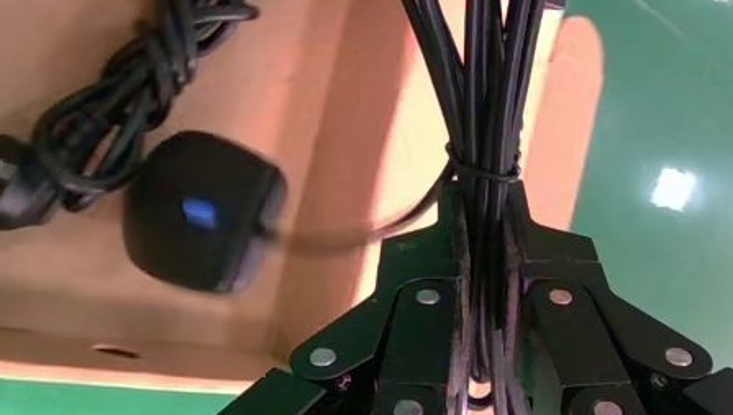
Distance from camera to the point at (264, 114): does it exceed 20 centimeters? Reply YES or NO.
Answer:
YES
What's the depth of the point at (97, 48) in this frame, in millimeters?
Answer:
320 millimeters
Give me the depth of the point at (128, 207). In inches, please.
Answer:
12.7 inches
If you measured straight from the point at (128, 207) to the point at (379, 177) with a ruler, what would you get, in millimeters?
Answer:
115 millimeters
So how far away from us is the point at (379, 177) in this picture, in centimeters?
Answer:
35.6 centimeters
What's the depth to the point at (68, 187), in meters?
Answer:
0.302 meters
